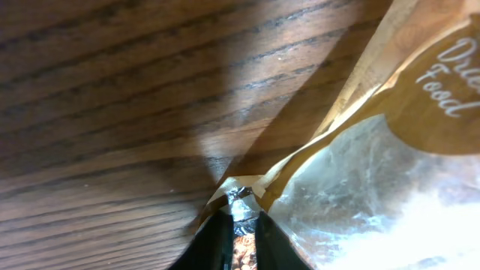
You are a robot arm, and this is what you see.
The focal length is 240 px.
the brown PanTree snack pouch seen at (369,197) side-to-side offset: Right by 47 millimetres
